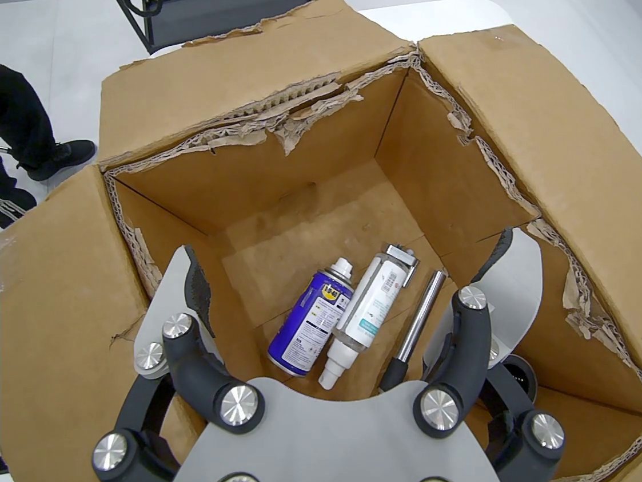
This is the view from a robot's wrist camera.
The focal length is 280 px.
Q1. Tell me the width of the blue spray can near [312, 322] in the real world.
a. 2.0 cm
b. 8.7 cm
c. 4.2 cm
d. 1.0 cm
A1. c

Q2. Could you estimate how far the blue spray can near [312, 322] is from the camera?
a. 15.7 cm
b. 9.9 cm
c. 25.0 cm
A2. c

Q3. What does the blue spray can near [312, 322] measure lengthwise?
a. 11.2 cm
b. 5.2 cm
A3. a

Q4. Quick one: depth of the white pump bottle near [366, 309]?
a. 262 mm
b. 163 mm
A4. a

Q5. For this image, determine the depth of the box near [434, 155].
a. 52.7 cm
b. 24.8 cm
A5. b

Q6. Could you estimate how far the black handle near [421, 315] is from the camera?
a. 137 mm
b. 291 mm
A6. b

